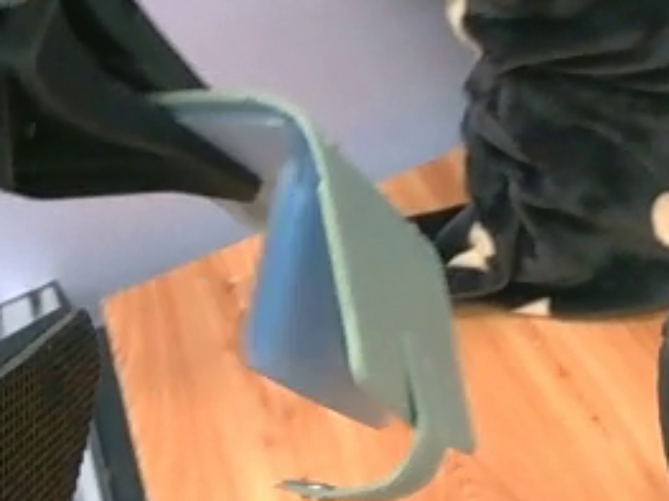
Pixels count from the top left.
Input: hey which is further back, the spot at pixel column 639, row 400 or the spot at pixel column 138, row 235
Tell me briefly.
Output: The spot at pixel column 138, row 235 lies farther out.
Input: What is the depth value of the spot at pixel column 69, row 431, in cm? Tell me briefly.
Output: About 14 centimetres from the camera.
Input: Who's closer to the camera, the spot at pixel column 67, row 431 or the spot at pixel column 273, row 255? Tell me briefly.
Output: Going with the spot at pixel column 67, row 431.
